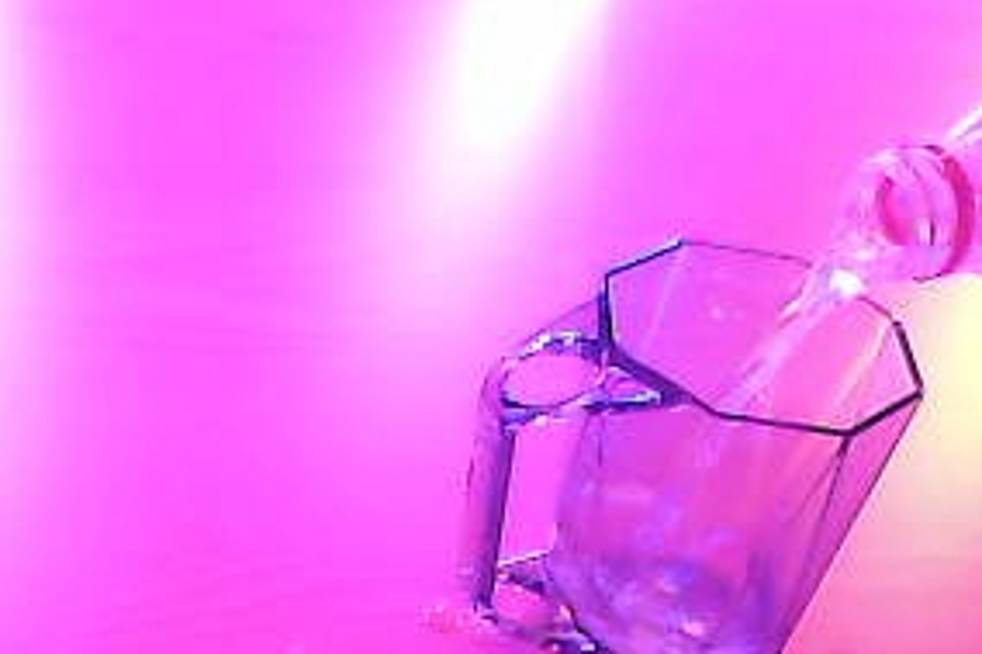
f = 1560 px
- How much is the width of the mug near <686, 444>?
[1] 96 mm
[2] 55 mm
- 1
